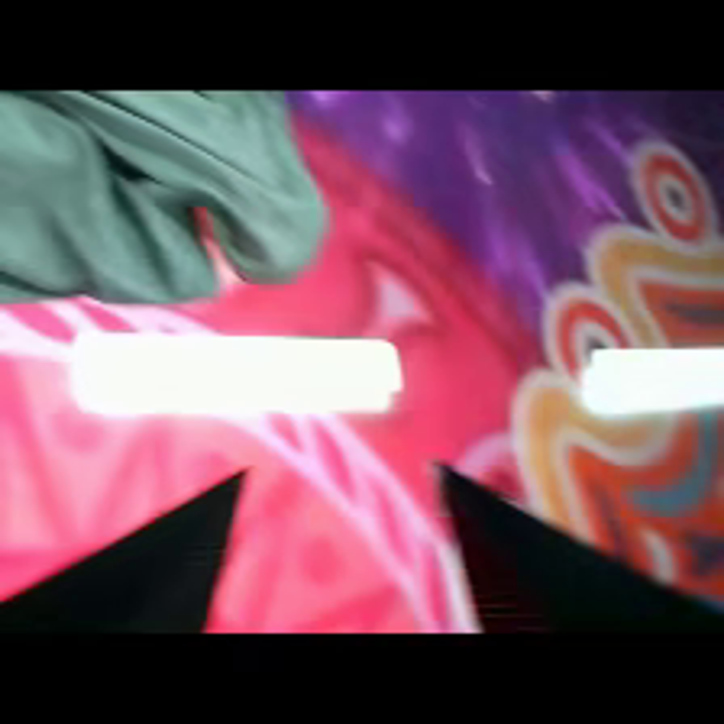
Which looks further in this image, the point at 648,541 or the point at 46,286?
the point at 648,541

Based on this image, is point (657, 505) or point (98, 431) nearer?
point (98, 431)

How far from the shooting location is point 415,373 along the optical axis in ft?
1.485

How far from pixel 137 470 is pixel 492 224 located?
280mm

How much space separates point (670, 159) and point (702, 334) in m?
0.143

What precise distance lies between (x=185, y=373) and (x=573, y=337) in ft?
0.891

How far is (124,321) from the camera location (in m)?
0.377

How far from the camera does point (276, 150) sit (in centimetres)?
43.0

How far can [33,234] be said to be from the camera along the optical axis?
0.361 metres

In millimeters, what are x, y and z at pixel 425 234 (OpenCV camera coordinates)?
(54, -86, 476)

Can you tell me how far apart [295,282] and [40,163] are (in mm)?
141

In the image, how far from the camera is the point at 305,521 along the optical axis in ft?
1.329

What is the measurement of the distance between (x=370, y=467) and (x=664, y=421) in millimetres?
246

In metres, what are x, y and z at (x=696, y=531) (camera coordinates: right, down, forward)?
(0.250, 0.110, 0.541)

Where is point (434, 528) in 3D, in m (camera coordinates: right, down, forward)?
(0.055, 0.087, 0.438)

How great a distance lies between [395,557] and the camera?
42.3 centimetres

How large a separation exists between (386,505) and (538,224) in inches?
9.00

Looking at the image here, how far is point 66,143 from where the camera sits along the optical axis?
373 mm

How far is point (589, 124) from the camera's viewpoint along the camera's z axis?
1.886 ft

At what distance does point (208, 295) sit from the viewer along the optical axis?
0.401 meters
